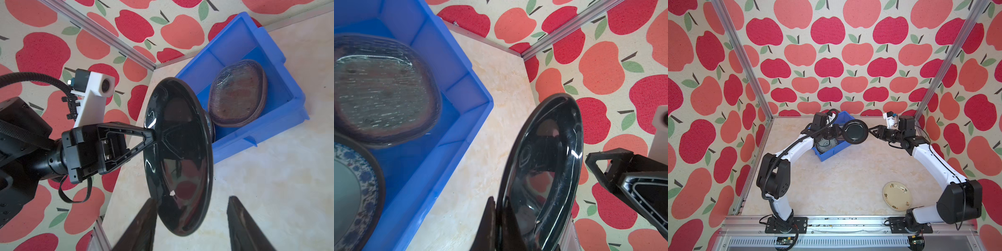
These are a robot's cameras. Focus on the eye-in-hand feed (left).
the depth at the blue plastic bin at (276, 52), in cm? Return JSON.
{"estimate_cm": 22.4}
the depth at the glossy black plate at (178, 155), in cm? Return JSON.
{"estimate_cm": 18.7}
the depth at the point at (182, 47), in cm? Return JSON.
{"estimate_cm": 63.3}
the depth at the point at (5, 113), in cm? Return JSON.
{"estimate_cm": 22.8}
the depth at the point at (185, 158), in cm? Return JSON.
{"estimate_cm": 17.2}
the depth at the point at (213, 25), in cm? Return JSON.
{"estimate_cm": 46.7}
